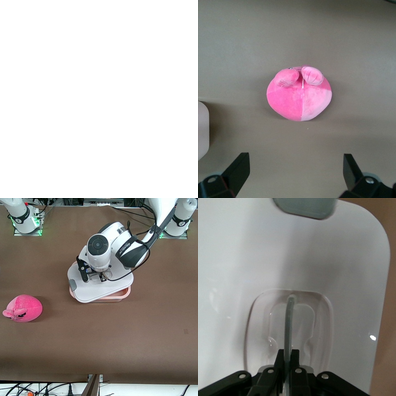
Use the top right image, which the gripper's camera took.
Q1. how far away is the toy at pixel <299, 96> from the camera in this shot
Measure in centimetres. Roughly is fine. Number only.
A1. 40

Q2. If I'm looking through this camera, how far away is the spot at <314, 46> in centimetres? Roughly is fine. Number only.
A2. 52

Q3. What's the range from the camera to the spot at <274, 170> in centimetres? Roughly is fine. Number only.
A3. 57

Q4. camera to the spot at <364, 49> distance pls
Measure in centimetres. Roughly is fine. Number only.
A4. 52

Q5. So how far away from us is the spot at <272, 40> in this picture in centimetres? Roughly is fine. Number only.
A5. 53

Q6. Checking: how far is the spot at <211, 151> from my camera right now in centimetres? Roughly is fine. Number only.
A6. 57

